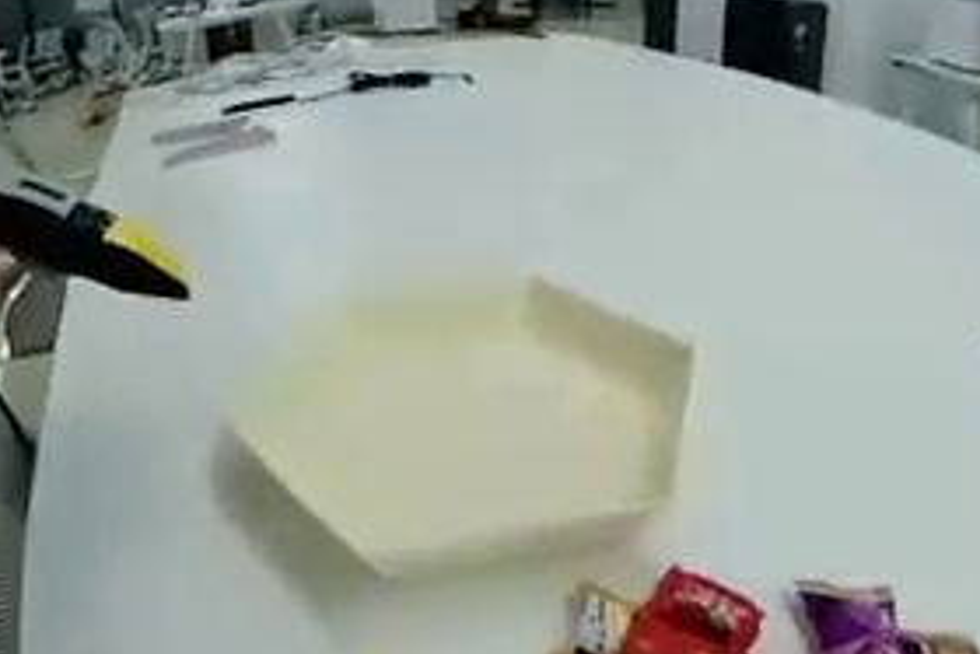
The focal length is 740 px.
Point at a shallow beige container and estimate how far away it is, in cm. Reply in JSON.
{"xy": [502, 421], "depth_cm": 35.5}
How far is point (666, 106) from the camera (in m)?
0.99
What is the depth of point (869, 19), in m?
2.29
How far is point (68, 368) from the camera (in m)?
0.41
